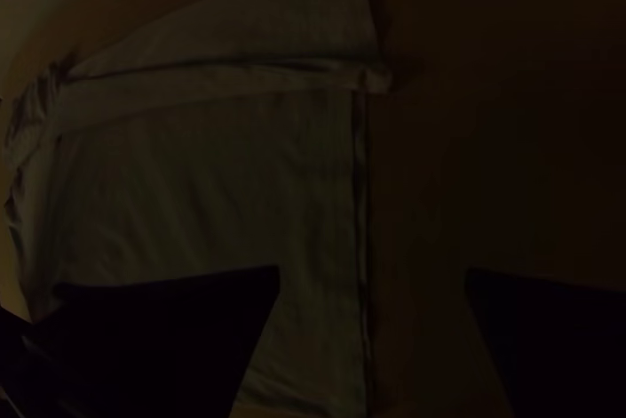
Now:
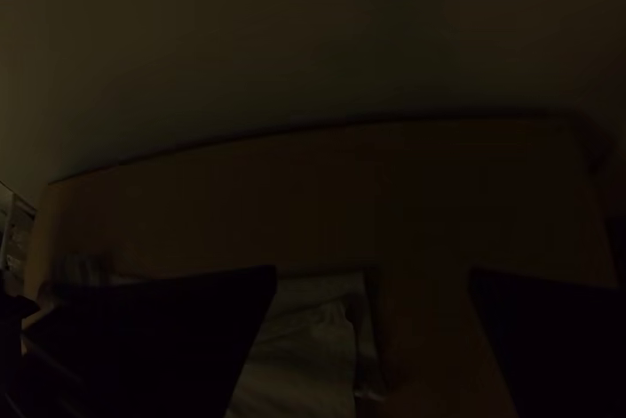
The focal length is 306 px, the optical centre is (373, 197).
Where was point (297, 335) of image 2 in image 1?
[274, 27]
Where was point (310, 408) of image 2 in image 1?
[283, 119]
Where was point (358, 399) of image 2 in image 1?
[351, 97]
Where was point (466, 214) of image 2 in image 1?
out of view
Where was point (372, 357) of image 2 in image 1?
[371, 39]
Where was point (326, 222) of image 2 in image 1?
out of view
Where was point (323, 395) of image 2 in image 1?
[302, 94]
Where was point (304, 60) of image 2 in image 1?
out of view
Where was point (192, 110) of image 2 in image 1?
out of view
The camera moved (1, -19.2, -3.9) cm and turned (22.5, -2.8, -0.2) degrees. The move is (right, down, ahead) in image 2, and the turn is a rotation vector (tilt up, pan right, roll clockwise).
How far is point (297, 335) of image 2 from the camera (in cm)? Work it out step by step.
Match in image 1: (274, 27)
Lens distortion: too large to triangulate
Depth ≈ 29.2 cm
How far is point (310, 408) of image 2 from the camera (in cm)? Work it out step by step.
Match in image 1: (283, 119)
Lens distortion: too large to triangulate
Depth ≈ 25.8 cm
